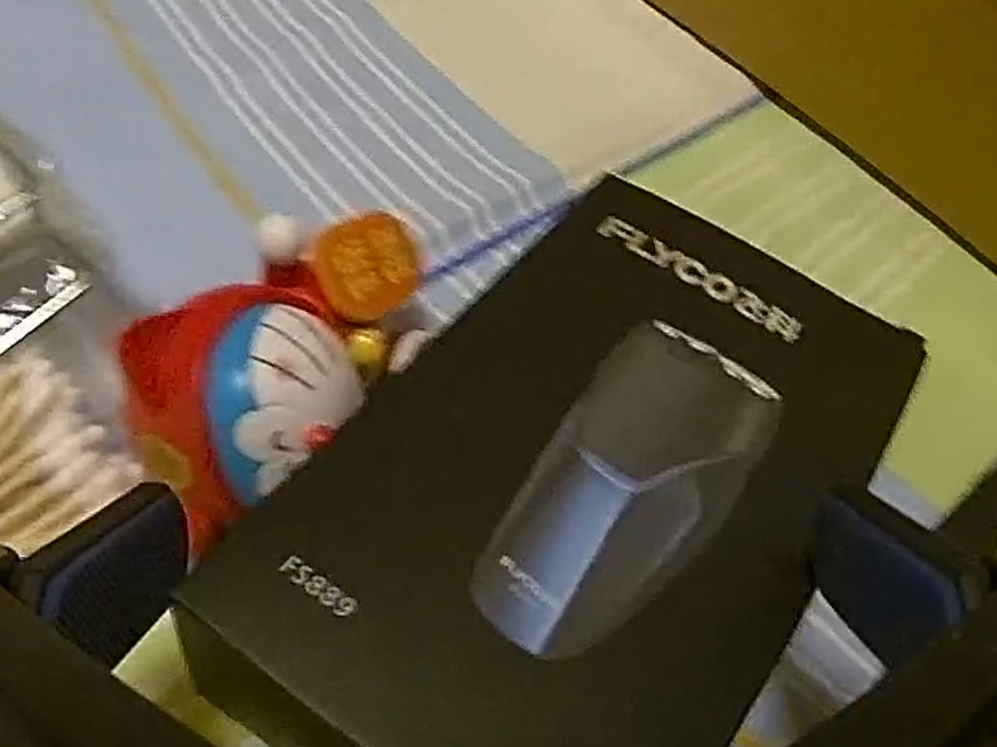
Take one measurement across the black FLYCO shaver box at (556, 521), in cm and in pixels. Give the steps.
Real span ≈ 7.4 cm
Opposite edges: (361, 415), (784, 645)
Span in pixels = √((784 − 361)² + (645 − 415)²) = 481 px
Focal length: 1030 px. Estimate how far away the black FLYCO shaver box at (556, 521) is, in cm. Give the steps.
Distance = focal length × real span / span in pixels = 1030 × 7.4 / 481 = 15.8 cm
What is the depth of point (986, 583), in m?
0.098
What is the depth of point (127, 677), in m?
0.162
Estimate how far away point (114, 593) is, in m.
0.115
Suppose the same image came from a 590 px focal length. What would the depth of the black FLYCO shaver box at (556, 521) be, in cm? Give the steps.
Distance = focal length × real span / span in pixels = 590 × 7.4 / 481 = 9.1 cm
